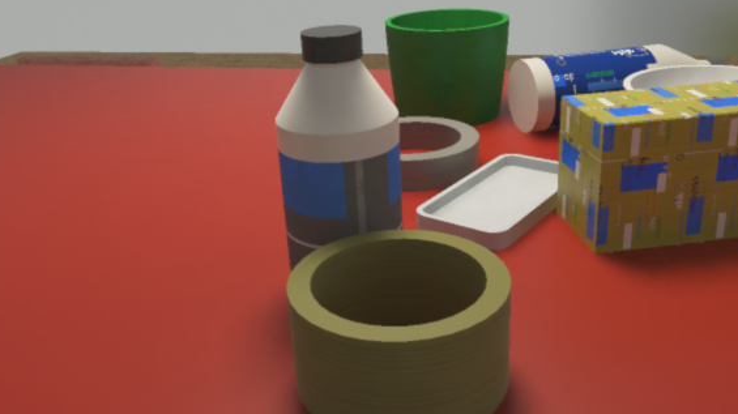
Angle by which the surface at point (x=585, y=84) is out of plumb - 24 degrees
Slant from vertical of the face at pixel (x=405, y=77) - 5 degrees
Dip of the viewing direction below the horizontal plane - 24 degrees
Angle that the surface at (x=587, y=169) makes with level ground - 90 degrees
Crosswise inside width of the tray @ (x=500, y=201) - 6 centimeters
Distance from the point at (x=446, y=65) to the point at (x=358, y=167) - 30 centimeters
